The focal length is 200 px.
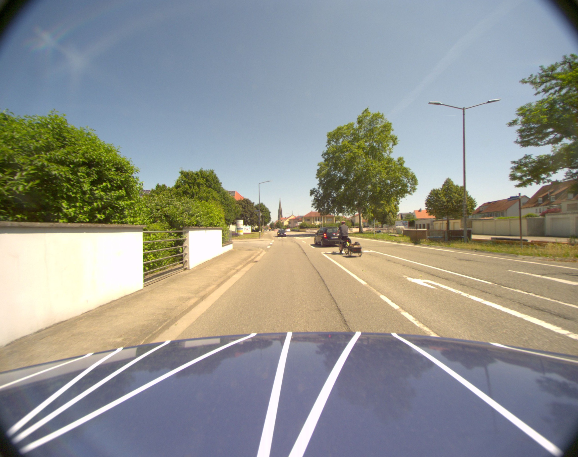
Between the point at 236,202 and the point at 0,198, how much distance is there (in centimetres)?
4495

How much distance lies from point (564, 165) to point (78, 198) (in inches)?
943

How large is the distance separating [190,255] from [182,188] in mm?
26529

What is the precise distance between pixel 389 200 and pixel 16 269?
122 ft

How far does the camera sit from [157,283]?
575cm

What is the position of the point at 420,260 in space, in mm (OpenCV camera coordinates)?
(6020, 1380, 9350)

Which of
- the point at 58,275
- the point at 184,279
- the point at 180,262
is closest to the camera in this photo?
the point at 58,275

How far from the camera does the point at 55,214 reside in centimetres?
351

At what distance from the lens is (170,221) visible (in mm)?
7712

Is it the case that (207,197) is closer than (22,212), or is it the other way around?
(22,212)

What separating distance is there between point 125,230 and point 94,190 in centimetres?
105

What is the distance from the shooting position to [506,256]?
9.15 metres

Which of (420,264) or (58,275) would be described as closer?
(58,275)

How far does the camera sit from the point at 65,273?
10.7 feet

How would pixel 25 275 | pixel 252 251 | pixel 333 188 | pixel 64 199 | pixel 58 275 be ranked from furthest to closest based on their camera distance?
pixel 333 188
pixel 252 251
pixel 64 199
pixel 58 275
pixel 25 275

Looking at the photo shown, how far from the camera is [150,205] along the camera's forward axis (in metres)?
7.70

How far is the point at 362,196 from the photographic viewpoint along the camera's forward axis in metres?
34.5

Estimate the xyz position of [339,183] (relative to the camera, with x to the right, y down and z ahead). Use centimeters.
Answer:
(881, -854, 3645)

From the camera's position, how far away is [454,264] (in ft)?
26.9

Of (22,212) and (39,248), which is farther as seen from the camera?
(22,212)

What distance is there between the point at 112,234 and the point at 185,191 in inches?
1135

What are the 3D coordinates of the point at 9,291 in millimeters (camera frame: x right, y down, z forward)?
(-3633, 791, 2629)

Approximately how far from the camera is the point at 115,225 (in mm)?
4574
